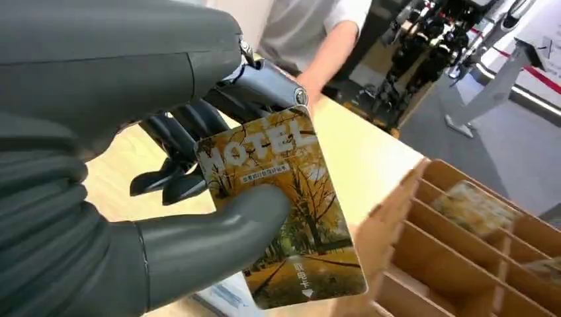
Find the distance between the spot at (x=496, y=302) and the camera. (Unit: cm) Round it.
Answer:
It's roughly 23 centimeters from the lens.
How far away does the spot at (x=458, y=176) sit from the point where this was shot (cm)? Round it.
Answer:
About 28 centimeters.
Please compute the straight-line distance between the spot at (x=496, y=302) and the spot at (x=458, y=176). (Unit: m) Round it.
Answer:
The distance is about 0.12 meters.
